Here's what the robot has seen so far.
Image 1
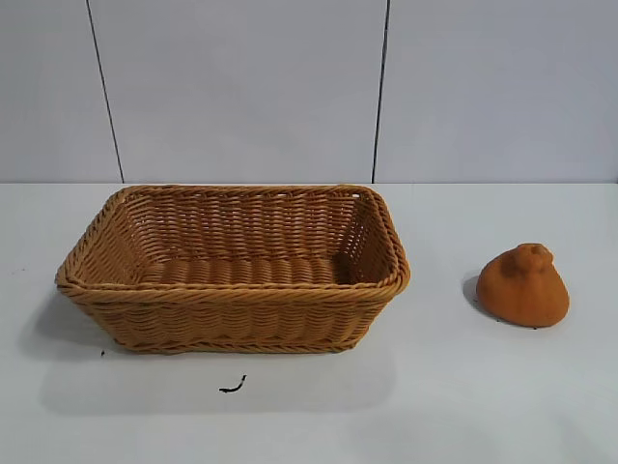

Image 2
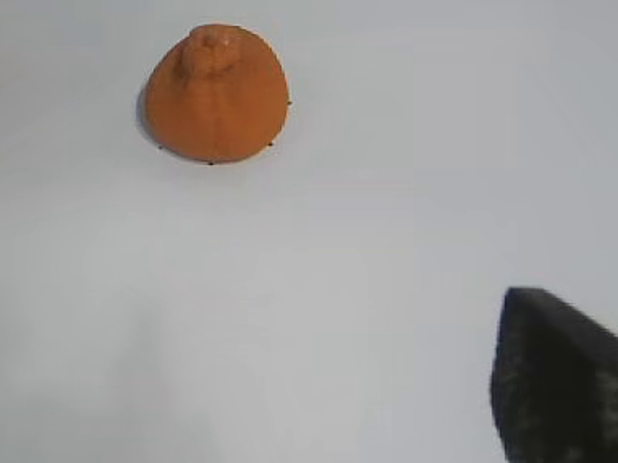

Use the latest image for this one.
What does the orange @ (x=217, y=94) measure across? I'd put it at 8.2 centimetres.
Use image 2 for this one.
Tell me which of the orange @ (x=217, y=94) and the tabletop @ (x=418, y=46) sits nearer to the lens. Should be the orange.
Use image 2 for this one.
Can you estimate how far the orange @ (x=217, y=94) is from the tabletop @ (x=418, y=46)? Around 15.1 centimetres.
